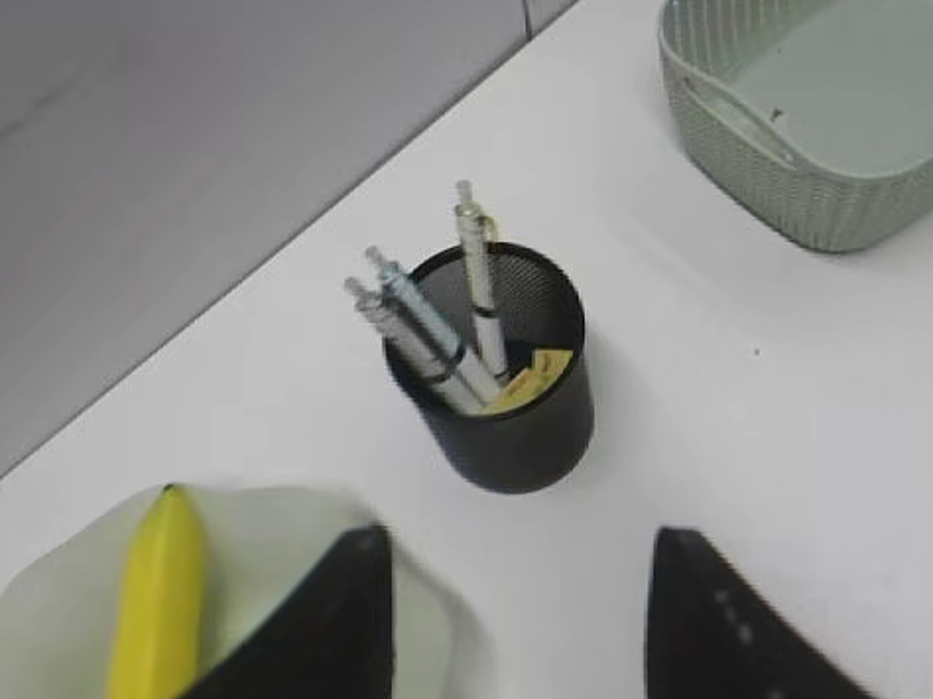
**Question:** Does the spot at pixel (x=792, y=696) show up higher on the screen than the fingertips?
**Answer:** no

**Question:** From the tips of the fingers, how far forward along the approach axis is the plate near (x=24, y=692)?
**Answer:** approx. 0.233 m

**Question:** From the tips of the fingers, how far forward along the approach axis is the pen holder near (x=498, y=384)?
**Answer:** approx. 0.278 m

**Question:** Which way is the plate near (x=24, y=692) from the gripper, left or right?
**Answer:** left

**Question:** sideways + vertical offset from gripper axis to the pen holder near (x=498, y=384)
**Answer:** left: 0.003 m and down: 0.095 m

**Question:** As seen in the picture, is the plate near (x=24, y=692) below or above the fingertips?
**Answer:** below

